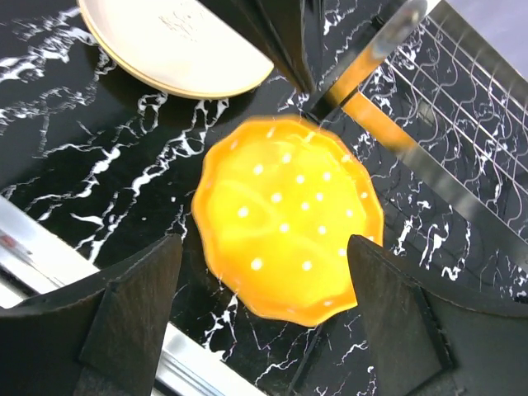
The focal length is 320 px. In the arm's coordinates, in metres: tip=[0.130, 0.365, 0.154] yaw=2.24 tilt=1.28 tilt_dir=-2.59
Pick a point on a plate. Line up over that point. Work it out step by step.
Plate: at (283, 197)
Where the gripper would land: (205, 285)
Gap right in the picture ≈ 0.065 m
Gap up in the picture ≈ 0.082 m
Picture right, in the arm's axes = (cos(yaw), sin(yaw)) = (cos(2.24), sin(2.24)) = (-0.620, 0.784)
Picture up, in the arm's axes = (-sin(yaw), cos(yaw)) = (-0.784, -0.620)
Move = gap right · picture right + gap up · picture up = 0.065 · (-0.620, 0.784) + 0.082 · (-0.784, -0.620) = (-0.105, 0.000) m
Target = tip + move = (0.130, 0.365) + (-0.105, 0.000) = (0.025, 0.365) m
Length of the move = √((-0.105)² + 0.000²) = 0.105 m
Already lined up (within 0.02 m)? 0.105 ≥ 0.02, so no
